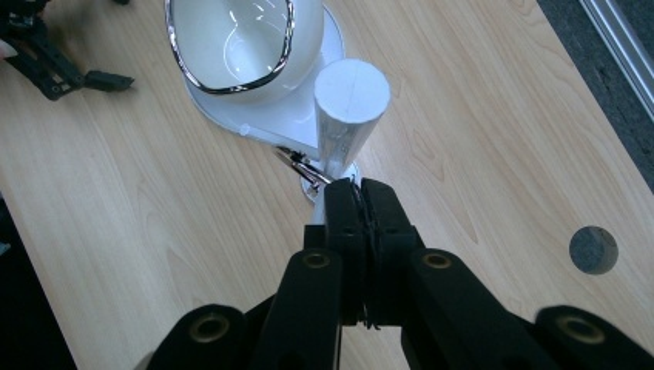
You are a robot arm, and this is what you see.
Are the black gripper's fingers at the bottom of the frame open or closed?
The gripper's fingers look closed, with their tips together.
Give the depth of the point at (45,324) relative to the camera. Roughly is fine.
Roughly 329 millimeters from the viewpoint.
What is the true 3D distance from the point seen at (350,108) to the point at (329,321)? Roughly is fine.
Looks like 50 millimeters.
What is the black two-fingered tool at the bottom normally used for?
Gripping and picking up objects
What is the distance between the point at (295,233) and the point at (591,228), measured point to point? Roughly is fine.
Estimated: 306 millimeters.
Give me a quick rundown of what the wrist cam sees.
A black gripper is reaching over a light wood-grain tabletop toward a white cylindrical object. Beyond it is a white container with a shiny silver rim on a white base, and part of another black mechanism shows at the upper left. There's a round hole in the table on the right.
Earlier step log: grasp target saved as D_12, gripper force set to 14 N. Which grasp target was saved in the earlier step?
The saved grasp target was D_12.
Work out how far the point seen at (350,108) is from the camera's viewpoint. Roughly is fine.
Its depth is about 83 millimeters.
